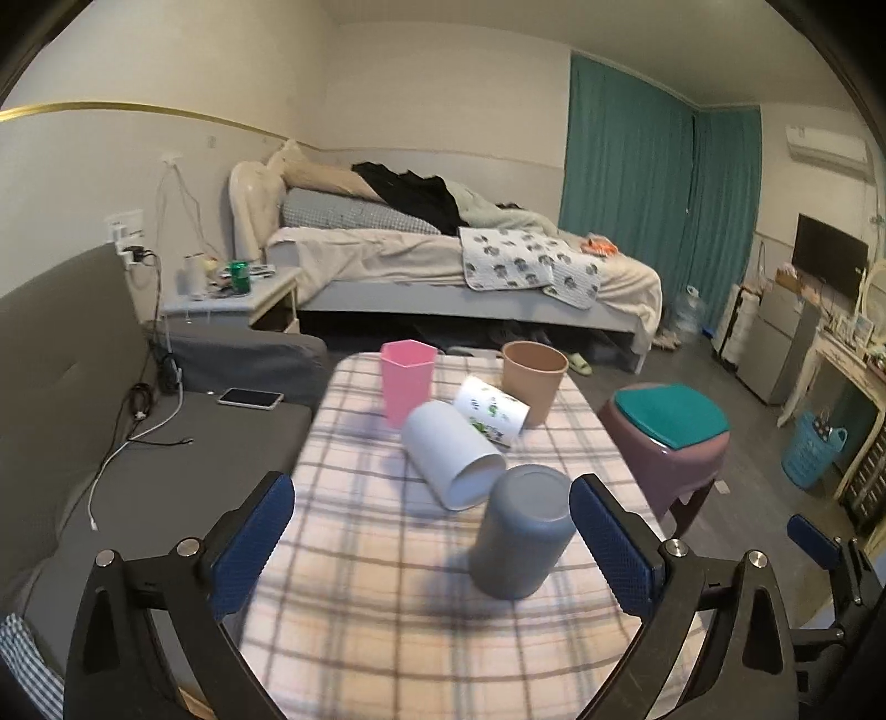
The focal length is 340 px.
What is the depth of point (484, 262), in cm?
138.6
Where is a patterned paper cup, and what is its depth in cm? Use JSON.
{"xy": [490, 410], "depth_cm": 37.6}
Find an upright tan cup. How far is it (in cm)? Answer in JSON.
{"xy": [532, 380], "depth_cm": 39.8}
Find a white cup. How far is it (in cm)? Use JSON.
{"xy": [452, 453], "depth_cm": 29.4}
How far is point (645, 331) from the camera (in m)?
1.48
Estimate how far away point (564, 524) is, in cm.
19.0
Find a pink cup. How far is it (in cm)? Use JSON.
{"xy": [407, 381], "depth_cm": 37.8}
